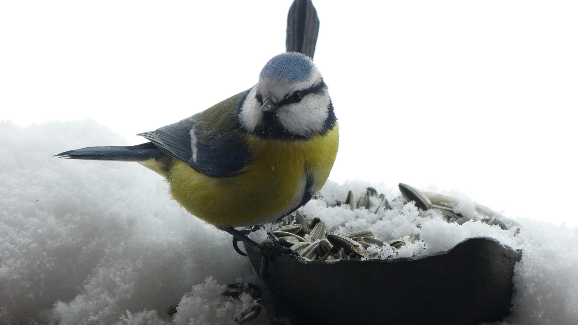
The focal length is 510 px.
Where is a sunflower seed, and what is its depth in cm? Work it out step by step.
Location: (347, 244)
Opposite edges: (327, 235), (368, 257)
Span in the image = sqrt((368 - 327)^2 + (257 - 235)^2) = 47 px
Actual span: about 1.2 cm
Depth = focal length * actual span / span in the image = 510 * 1.2 / 47 = 13.0 cm
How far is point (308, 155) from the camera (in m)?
0.12
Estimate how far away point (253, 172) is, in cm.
11.9
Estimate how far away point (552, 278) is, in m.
0.10
